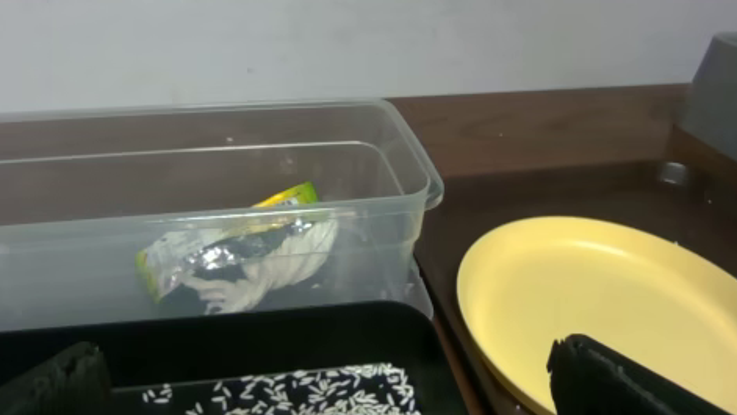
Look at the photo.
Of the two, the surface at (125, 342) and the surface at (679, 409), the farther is the surface at (125, 342).
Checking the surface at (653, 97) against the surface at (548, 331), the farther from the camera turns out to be the surface at (653, 97).
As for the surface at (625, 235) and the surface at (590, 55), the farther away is the surface at (590, 55).
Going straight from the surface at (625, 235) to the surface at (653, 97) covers 0.377 m.
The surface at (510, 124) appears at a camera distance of 0.575 m.
